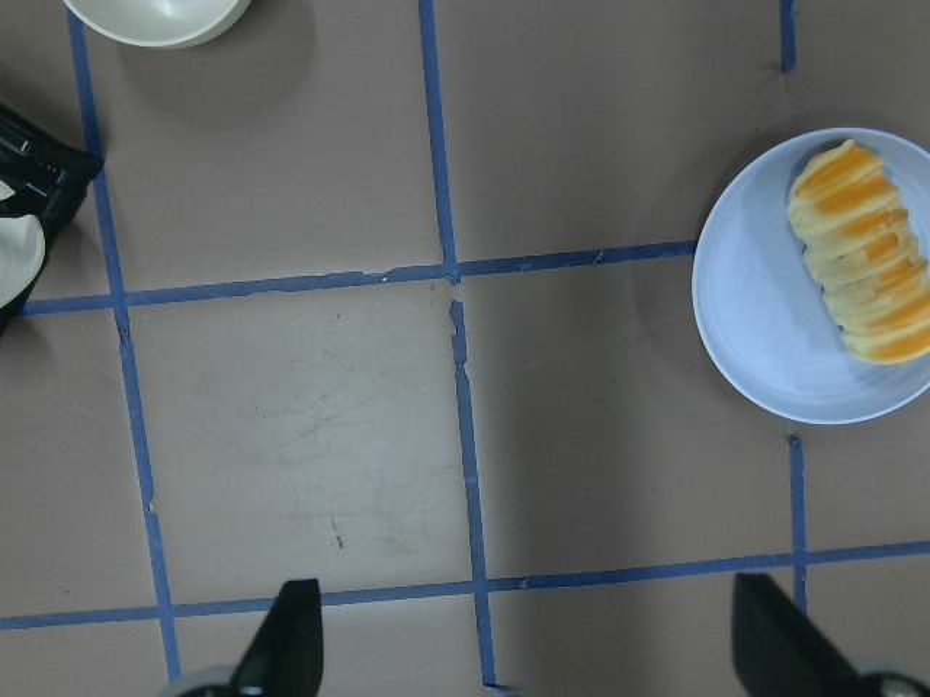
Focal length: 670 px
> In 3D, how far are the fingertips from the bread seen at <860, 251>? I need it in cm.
Roughly 38 cm.
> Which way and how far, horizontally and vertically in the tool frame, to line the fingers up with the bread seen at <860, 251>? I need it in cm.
Right by 24 cm / up by 9 cm.
